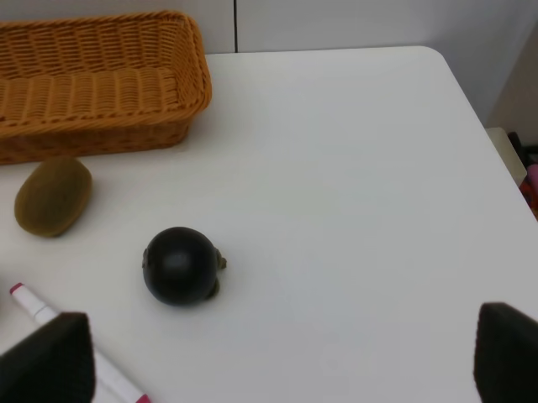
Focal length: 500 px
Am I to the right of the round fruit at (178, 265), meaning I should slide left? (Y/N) Y
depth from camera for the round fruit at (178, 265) 0.386 m
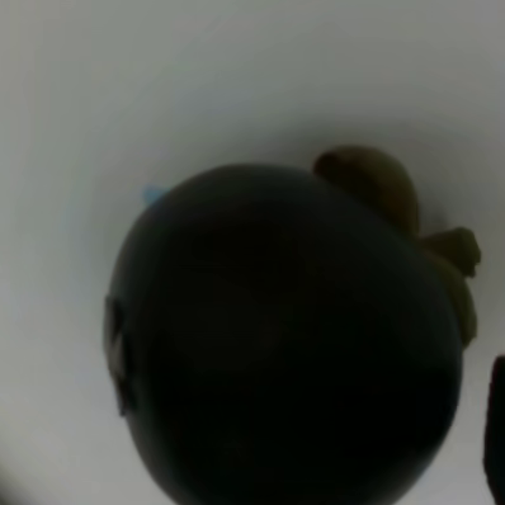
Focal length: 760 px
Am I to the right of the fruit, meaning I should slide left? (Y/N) N
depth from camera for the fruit 0.111 m
